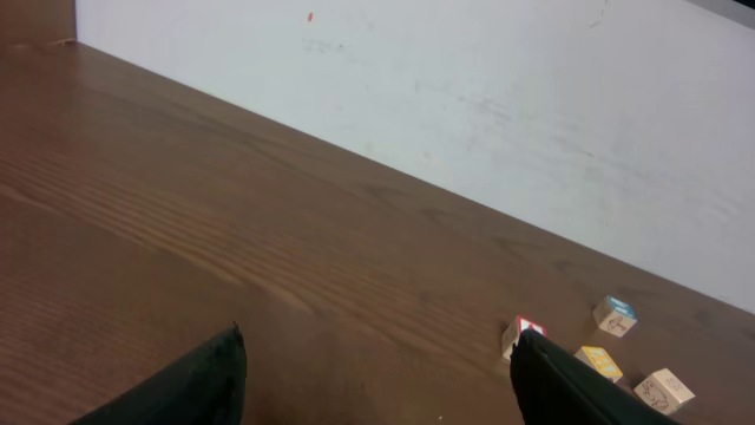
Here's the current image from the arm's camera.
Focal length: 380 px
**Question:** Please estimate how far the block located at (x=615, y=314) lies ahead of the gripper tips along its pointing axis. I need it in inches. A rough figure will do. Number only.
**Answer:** 11

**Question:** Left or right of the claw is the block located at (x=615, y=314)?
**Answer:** right

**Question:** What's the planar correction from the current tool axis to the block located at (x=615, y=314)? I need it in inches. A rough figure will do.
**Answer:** right by 11 and down by 9

